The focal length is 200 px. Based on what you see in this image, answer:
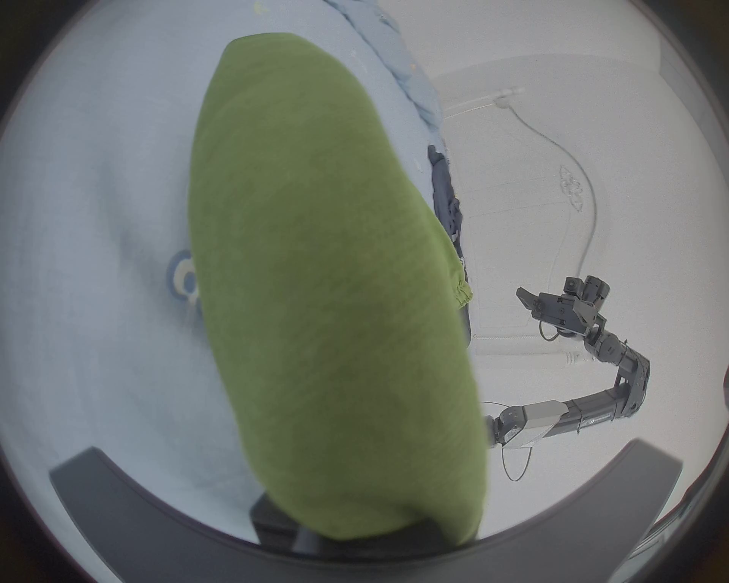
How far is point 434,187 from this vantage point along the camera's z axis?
0.458m

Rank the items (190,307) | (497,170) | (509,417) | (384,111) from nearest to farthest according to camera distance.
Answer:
(190,307), (384,111), (509,417), (497,170)

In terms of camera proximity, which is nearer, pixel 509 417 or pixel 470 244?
pixel 509 417

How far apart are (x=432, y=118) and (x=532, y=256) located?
654mm

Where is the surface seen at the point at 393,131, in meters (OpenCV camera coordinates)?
(0.050, -0.277, 0.279)

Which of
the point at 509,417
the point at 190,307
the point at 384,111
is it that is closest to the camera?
the point at 190,307

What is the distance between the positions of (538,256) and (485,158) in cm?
53.5

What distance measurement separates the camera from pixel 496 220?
0.731m

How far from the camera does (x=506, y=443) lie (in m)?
0.315

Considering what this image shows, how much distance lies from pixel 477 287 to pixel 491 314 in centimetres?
13.2

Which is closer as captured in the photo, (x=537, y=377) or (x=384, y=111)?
(x=384, y=111)

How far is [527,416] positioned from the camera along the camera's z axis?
311 millimetres

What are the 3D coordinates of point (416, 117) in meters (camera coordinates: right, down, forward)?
(0.160, -0.532, 0.466)

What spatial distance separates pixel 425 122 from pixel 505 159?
45.8cm

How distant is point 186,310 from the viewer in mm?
63

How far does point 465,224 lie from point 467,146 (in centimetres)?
44.9

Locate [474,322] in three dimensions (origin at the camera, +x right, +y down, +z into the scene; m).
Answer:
(0.481, 0.129, 0.781)

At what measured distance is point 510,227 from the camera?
27.35 inches

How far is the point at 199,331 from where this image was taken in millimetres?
67

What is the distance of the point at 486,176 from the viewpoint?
750 millimetres

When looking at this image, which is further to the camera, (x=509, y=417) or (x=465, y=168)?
(x=465, y=168)

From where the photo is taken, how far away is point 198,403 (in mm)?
61

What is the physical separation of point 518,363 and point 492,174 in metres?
0.846
